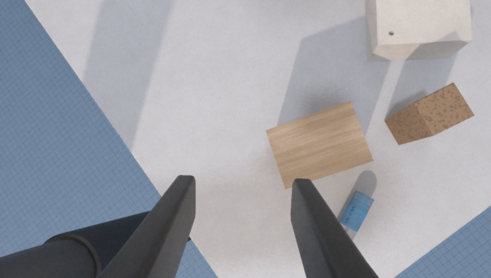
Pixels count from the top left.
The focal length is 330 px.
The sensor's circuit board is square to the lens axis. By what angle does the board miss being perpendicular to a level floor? 79 deg.
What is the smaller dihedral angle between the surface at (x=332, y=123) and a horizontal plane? 0 deg.
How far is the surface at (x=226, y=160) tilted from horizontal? 0 deg.
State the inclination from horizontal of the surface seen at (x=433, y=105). 0 deg.
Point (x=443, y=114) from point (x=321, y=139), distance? 10 cm.
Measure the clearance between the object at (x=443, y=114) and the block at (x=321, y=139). 4 cm.
